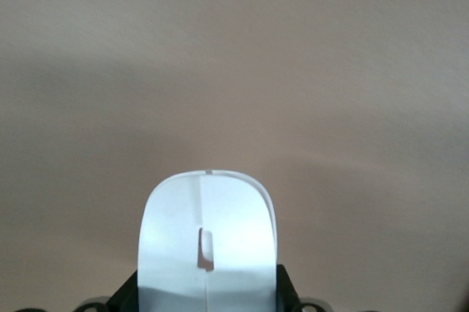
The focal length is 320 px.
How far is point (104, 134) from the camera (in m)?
0.254
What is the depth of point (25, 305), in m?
0.311
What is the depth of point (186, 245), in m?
0.125
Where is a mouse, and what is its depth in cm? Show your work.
Location: (207, 241)
Opposite edges: (138, 267), (275, 267)
Size in pixels = 275 − 138 = 137 px
Real size ≈ 5.4 cm
Distance = focal length × real size / size in pixels = 320 × 5.4 / 137 = 12.6 cm
